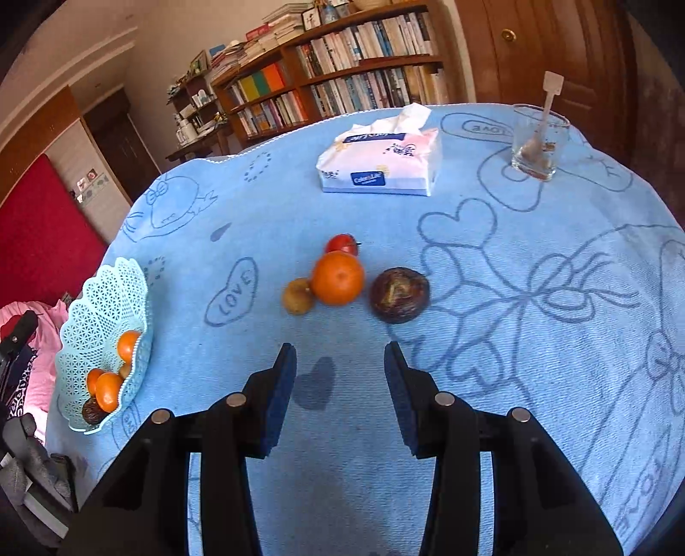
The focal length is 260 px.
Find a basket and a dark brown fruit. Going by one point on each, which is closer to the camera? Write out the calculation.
Basket: at (115, 303), depth ≈ 26.0 cm
Dark brown fruit: at (400, 292), depth ≈ 16.2 cm
Compare the depths: 16.2 < 26.0
Closer to the camera: dark brown fruit
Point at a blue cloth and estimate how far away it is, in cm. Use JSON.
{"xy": [555, 311], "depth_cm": 13.5}
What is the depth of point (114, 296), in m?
0.259
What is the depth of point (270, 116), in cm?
148.3
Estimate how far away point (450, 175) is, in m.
0.253
